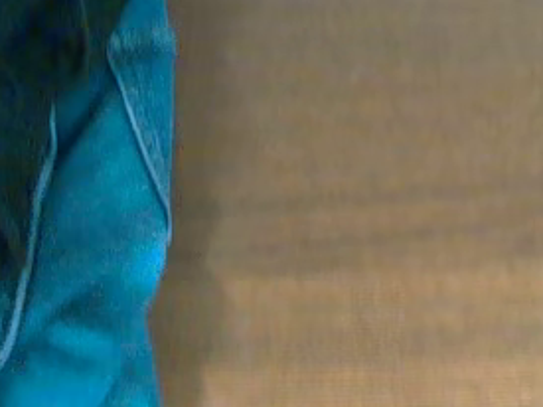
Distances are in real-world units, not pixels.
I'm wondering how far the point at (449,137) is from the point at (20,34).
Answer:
0.21m
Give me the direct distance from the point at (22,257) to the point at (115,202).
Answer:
0.06m
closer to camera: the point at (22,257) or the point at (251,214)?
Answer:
the point at (22,257)
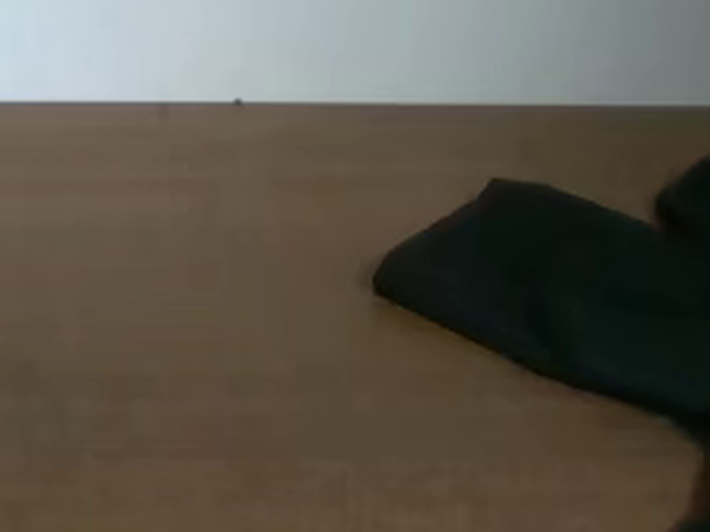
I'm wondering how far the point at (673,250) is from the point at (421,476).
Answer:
0.20m
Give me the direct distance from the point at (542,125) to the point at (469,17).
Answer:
0.08m
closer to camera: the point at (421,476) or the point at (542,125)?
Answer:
the point at (421,476)
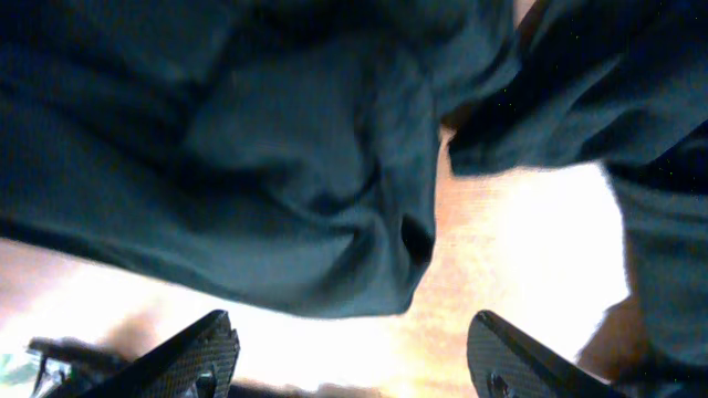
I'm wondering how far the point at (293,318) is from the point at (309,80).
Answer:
0.23m
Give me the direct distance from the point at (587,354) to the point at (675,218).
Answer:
0.12m
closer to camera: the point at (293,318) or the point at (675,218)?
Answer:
the point at (675,218)
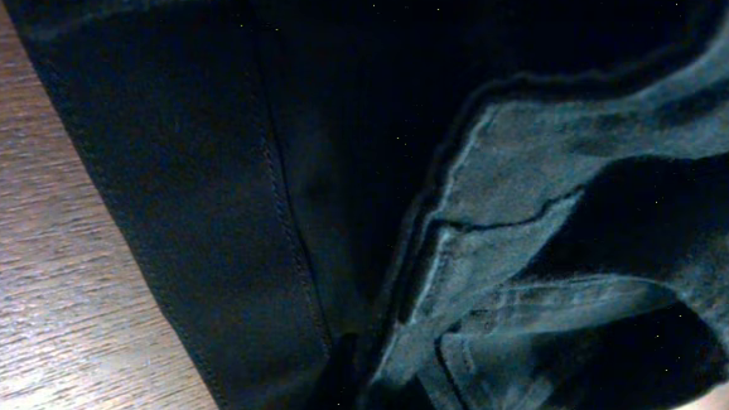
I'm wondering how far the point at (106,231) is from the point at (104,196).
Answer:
0.01m
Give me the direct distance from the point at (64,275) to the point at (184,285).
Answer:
0.03m
